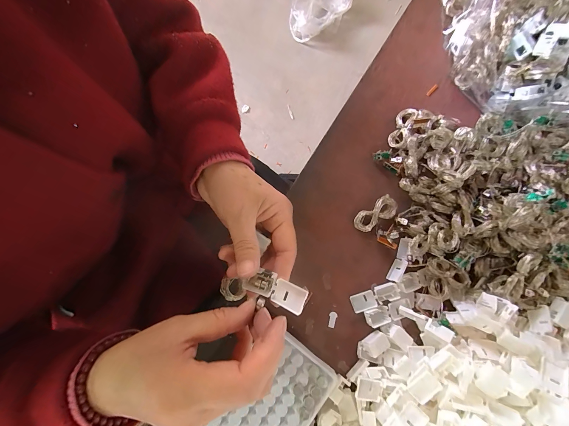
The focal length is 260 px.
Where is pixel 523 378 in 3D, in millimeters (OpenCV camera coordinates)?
(208, 144, 227)

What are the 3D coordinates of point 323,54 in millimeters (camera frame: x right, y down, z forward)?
(181, -739, 1217)

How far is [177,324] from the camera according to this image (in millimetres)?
177

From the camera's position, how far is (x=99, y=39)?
7.90 inches

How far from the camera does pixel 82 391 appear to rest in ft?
0.557

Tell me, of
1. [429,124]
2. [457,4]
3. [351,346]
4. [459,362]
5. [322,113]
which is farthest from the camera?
[322,113]

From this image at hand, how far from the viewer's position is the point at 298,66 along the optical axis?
1.163 metres

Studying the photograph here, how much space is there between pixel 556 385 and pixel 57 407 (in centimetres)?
40.0

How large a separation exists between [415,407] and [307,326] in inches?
4.92

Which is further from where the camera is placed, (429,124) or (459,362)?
(429,124)

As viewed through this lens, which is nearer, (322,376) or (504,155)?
(322,376)

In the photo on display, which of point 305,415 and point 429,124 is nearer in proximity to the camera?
point 305,415

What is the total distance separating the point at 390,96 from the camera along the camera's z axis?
358 mm

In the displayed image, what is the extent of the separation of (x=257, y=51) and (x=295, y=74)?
0.196 meters

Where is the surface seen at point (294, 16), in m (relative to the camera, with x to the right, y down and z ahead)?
(0.044, -0.840, 1.117)

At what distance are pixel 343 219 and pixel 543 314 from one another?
228mm

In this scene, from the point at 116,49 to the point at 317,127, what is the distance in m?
0.954

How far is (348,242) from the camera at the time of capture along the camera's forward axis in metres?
0.323

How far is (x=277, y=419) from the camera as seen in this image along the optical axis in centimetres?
26.5

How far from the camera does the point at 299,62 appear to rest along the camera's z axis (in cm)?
116.8

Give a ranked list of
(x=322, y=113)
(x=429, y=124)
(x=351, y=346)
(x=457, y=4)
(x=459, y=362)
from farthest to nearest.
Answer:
(x=322, y=113) > (x=457, y=4) > (x=429, y=124) > (x=351, y=346) > (x=459, y=362)

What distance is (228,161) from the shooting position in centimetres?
23.3

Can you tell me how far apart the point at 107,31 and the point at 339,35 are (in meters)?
1.336
